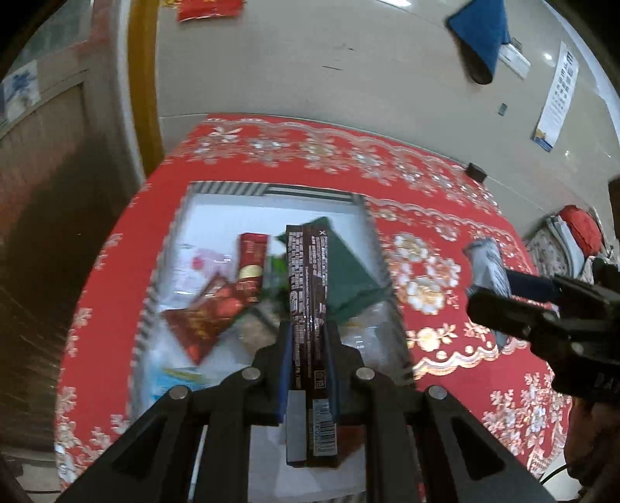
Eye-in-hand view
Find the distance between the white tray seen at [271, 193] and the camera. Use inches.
About 11.2 inches
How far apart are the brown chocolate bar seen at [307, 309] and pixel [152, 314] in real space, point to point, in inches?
About 5.6 inches
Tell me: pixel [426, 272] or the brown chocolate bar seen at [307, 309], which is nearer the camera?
The brown chocolate bar seen at [307, 309]
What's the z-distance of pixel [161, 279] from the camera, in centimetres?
About 19.2 centimetres
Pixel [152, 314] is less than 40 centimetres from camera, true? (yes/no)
Yes
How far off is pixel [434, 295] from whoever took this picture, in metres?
About 0.271 metres
